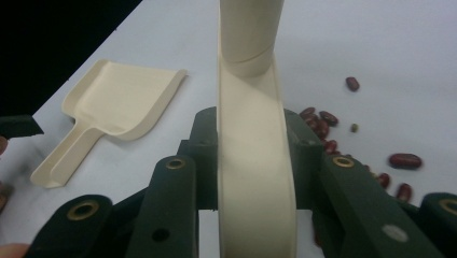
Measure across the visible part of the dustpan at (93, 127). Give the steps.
Real span ≈ 18.4 cm
Endpoints: (42, 185), (148, 67)
Apparent span = √((148 − 42)² + (185 − 67)²) = 159 px
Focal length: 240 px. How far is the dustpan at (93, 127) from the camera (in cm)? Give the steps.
Distance from the camera = focal length × real span ÷ apparent span = 240 × 18.4 ÷ 159 = 27.8 cm
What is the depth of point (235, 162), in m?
0.081
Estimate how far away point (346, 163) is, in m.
0.073
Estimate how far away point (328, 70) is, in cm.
20.3
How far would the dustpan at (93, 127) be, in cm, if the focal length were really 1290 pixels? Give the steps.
Distance from the camera = focal length × real span ÷ apparent span = 1290 × 18.4 ÷ 159 = 149.3 cm
